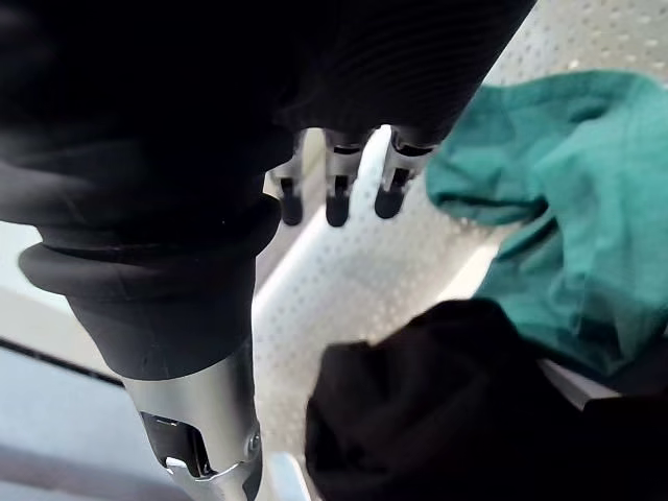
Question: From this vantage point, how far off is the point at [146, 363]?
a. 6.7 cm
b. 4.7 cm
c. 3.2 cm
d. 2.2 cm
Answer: a. 6.7 cm

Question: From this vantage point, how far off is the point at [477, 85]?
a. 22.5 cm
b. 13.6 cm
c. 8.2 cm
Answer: c. 8.2 cm

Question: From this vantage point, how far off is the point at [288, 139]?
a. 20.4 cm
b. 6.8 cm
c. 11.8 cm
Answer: b. 6.8 cm

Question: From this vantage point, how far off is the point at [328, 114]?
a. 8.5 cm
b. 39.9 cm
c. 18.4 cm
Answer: a. 8.5 cm

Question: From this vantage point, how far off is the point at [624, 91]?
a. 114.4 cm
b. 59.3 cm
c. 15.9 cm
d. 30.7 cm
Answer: c. 15.9 cm

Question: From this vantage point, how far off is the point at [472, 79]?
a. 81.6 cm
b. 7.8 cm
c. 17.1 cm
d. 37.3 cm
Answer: b. 7.8 cm

